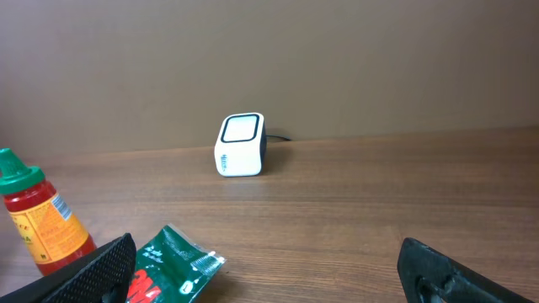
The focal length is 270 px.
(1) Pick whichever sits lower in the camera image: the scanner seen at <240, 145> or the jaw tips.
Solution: The jaw tips
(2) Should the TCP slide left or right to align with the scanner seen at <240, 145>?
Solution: Left
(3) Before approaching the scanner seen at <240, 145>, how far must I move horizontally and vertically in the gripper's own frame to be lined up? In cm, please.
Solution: 5.3 cm left, 13.4 cm down
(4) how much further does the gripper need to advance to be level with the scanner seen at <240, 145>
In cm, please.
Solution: 40.2 cm
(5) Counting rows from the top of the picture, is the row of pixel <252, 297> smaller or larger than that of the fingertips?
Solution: Larger
